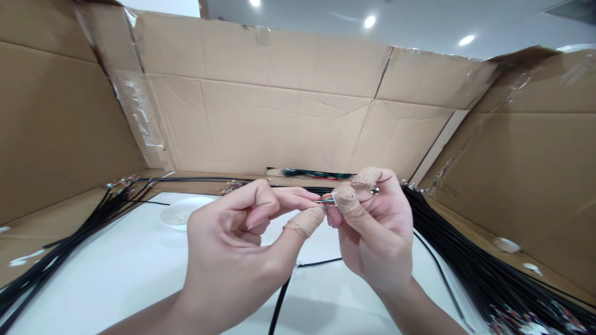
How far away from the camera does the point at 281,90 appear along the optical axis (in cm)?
49.1

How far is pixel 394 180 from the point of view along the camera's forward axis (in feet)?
0.42

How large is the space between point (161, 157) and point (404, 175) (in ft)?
3.41

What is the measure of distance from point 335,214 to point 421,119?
26.71 inches

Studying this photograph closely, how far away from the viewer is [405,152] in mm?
628

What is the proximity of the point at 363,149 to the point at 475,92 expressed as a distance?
438 millimetres

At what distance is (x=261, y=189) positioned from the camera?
99 mm

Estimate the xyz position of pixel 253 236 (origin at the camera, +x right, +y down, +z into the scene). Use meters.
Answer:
(-0.033, 0.070, 0.118)

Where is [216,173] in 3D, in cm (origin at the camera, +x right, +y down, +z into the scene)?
(-35.2, 3.4, 67.0)

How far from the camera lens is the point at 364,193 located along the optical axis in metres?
0.13

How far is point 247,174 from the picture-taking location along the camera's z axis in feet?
2.23

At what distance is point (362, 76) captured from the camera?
46.3cm

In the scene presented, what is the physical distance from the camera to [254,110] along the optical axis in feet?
1.74

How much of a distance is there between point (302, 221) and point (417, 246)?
0.47 meters

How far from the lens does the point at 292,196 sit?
0.386 ft

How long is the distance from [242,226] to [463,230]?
0.69 meters

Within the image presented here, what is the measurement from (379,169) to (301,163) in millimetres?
521

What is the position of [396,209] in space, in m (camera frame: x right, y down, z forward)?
(0.076, 0.043, 0.117)
